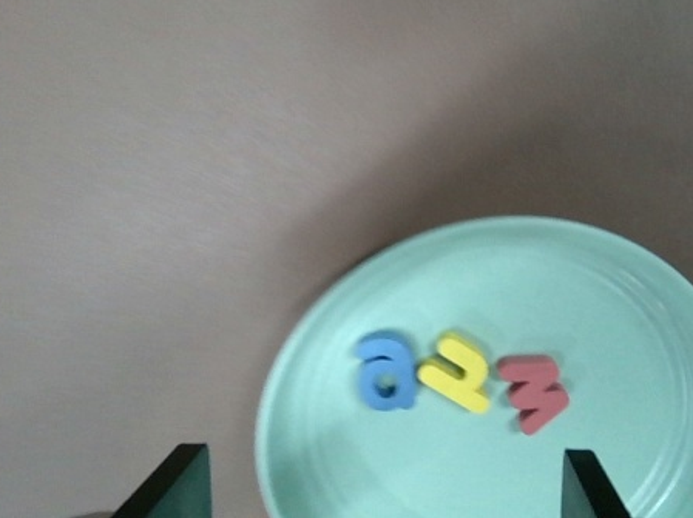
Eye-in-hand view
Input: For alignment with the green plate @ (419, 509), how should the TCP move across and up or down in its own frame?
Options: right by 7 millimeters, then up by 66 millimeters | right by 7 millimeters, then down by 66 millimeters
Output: right by 7 millimeters, then down by 66 millimeters
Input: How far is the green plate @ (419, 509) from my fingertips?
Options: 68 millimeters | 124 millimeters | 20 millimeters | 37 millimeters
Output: 124 millimeters
